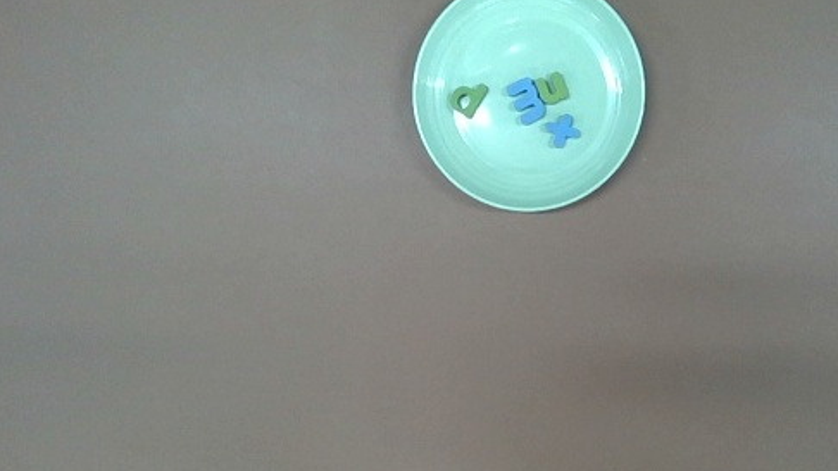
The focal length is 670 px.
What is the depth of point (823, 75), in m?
0.589
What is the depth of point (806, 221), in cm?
61.1
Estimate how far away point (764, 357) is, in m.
0.632
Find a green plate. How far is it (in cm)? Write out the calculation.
Location: (523, 30)
Endpoints: (425, 40), (631, 143)
Apparent span = sqrt((631 - 425)^2 + (143 - 40)^2) = 230 px
Real span ≈ 19.9 cm
Distance = focal length * real span / apparent span = 670 * 19.9 / 230 = 58.0 cm
